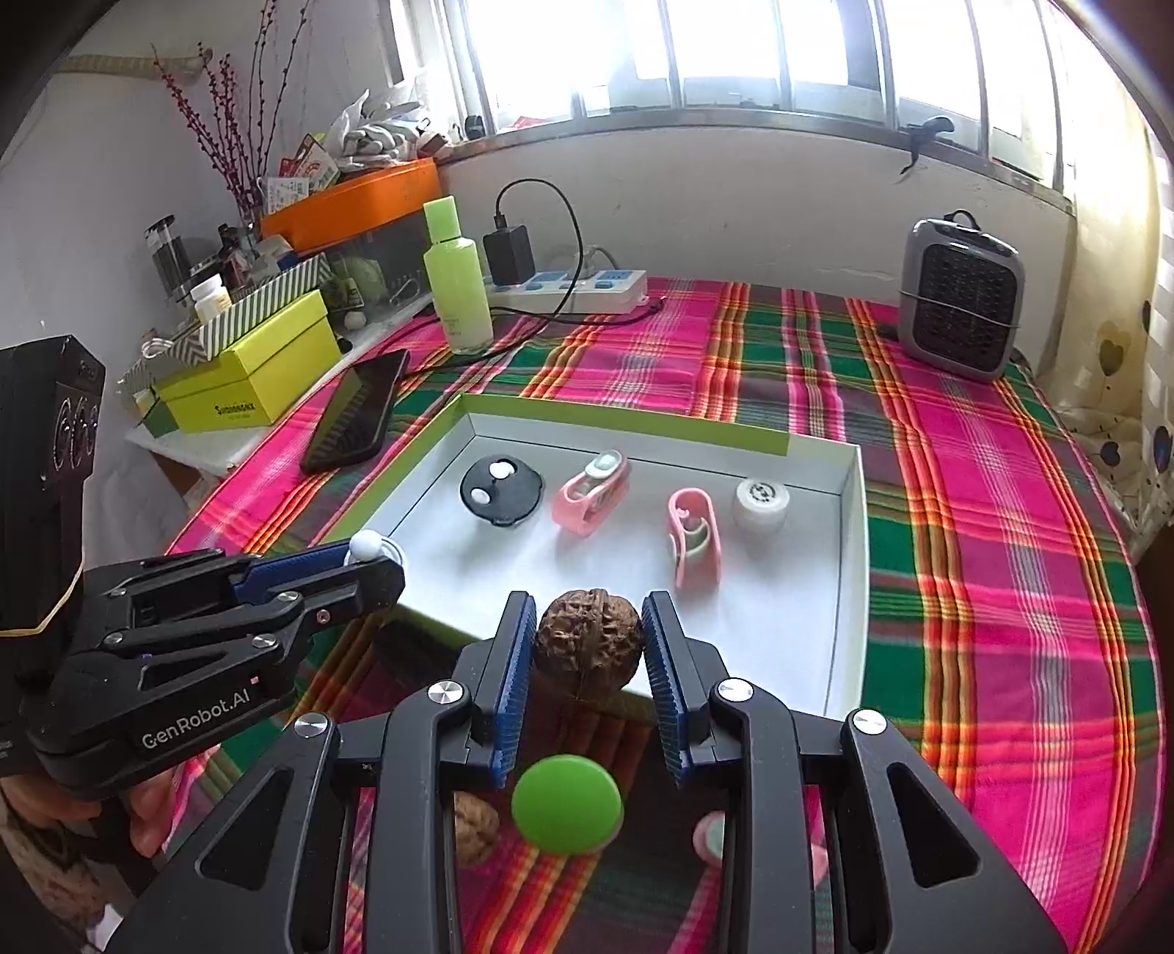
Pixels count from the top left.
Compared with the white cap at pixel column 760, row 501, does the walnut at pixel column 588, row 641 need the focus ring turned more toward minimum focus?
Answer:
yes
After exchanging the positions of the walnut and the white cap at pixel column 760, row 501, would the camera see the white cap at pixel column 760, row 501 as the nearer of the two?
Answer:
yes
